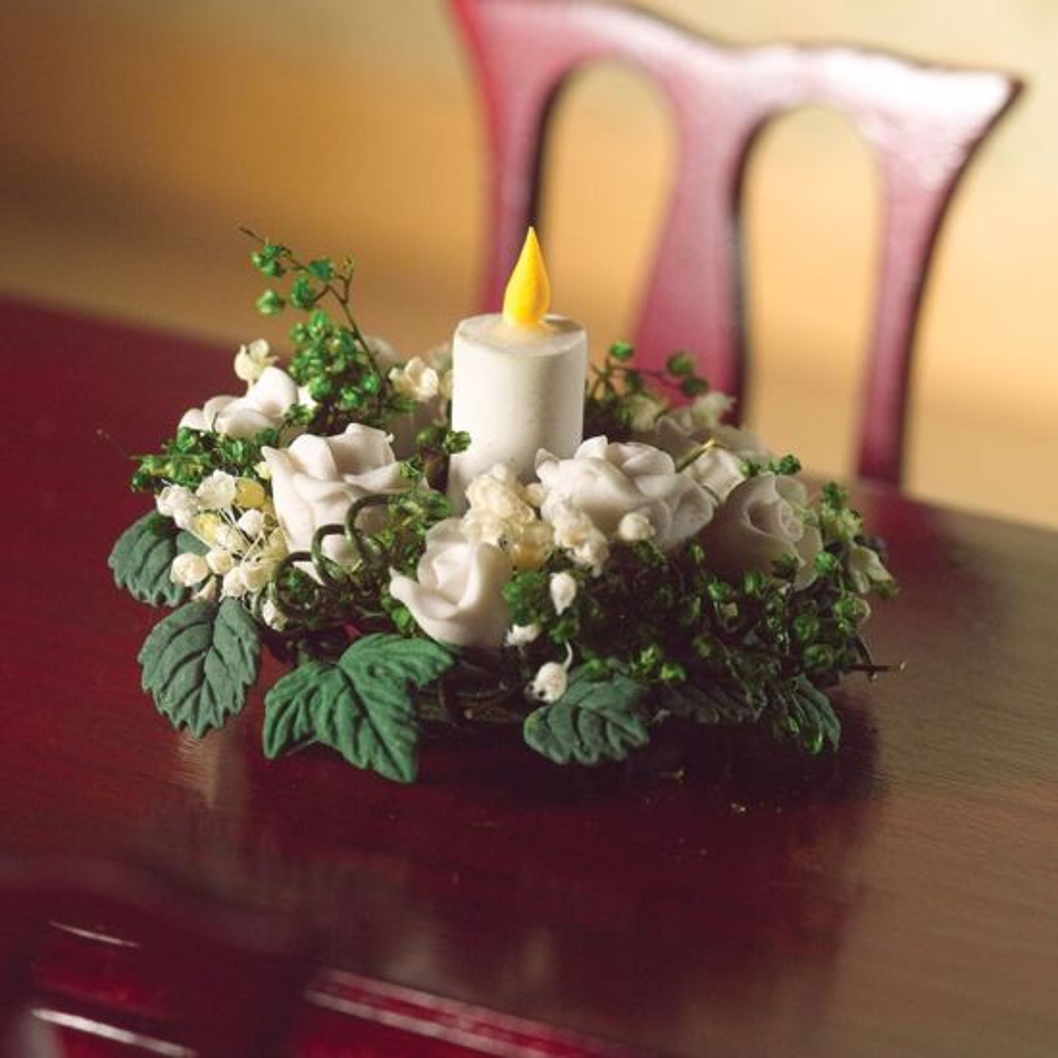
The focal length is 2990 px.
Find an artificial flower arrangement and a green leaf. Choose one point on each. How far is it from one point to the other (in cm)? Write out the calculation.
Artificial flower arrangement: pixel (485, 560), depth ≈ 14.8 cm
Green leaf: pixel (358, 705), depth ≈ 14.9 cm
Gap across the image ≈ 1.0 cm
Depth gap = 14.9 − 14.8 = 0.1 cm
Straight-line distance = √(gap across the image² + depth gap²) = √(1.0² + 0.1²) = 1.0 cm
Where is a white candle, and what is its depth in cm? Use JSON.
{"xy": [516, 381], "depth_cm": 15.4}
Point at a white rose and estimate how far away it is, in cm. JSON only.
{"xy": [626, 489], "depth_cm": 14.9}
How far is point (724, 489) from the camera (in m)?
0.156
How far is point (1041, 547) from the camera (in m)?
0.196
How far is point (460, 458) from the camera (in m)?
0.157
